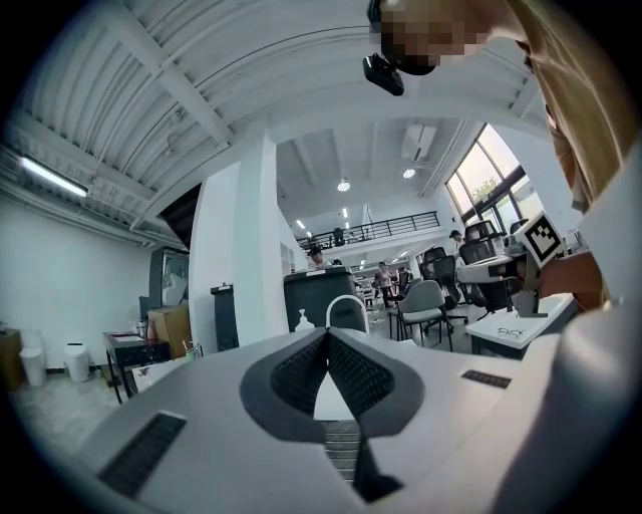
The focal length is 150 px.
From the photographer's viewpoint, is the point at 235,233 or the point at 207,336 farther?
the point at 207,336

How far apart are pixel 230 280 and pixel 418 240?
6.319 metres

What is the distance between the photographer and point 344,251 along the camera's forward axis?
6.059 metres

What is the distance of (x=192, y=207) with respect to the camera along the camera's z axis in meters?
1.895

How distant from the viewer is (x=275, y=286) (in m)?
0.885

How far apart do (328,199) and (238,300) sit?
6.068 m

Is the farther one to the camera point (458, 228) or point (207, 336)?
point (458, 228)

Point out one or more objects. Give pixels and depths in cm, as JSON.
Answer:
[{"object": "bottle", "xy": [304, 321], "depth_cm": 78.7}]

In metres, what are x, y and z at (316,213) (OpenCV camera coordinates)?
(-0.300, -1.775, 6.276)

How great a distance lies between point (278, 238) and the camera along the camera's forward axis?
42.00 inches

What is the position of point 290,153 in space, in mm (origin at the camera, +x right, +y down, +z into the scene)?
(-1093, -3372, 4401)

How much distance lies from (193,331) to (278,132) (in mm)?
2065

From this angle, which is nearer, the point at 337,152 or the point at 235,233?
the point at 235,233

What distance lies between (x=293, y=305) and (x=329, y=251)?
521.1cm

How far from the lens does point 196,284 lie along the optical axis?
48.04 inches

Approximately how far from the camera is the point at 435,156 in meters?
4.045

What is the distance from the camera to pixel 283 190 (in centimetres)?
585.8

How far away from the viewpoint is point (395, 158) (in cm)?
472.9
